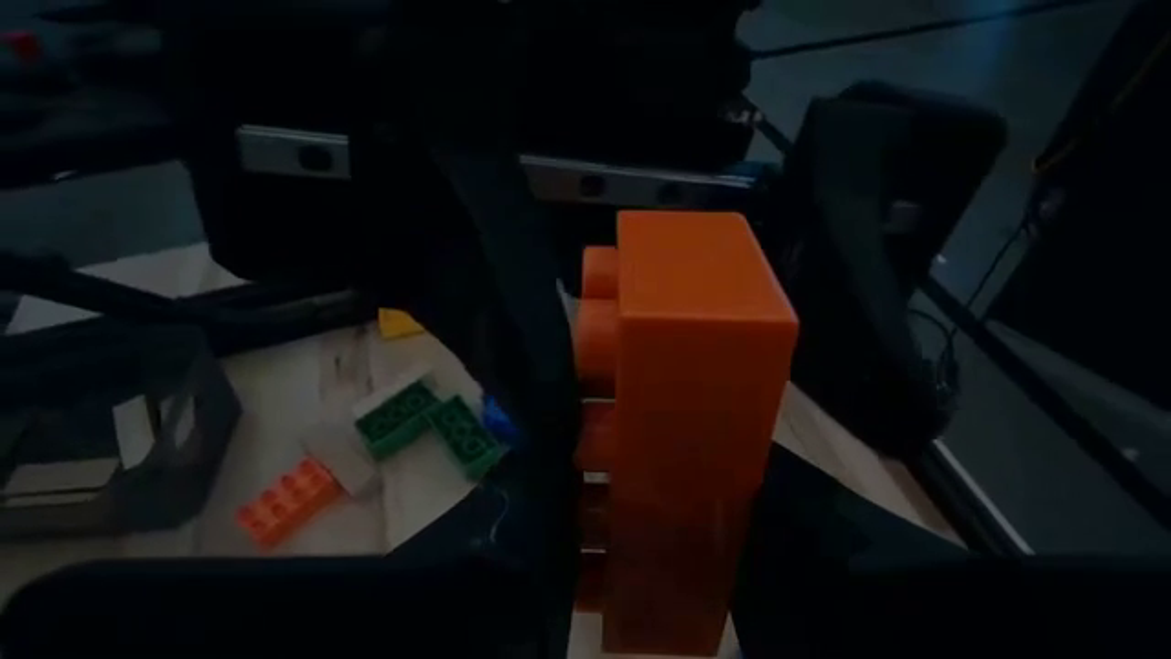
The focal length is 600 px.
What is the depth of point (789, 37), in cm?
312.5
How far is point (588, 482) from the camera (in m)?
0.088
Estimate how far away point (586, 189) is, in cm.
14.0
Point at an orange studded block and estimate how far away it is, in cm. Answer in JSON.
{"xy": [306, 487], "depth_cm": 43.5}
